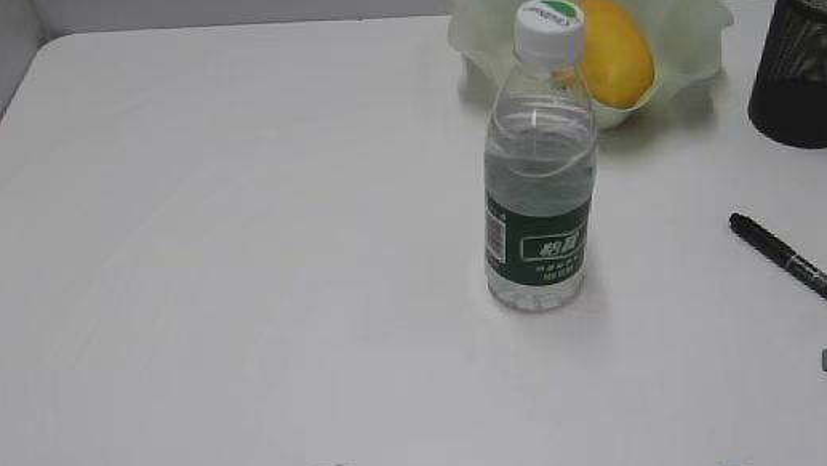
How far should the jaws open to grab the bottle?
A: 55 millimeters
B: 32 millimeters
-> A
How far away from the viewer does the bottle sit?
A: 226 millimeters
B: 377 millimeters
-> B
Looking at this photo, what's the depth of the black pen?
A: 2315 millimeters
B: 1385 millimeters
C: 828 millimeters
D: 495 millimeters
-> D
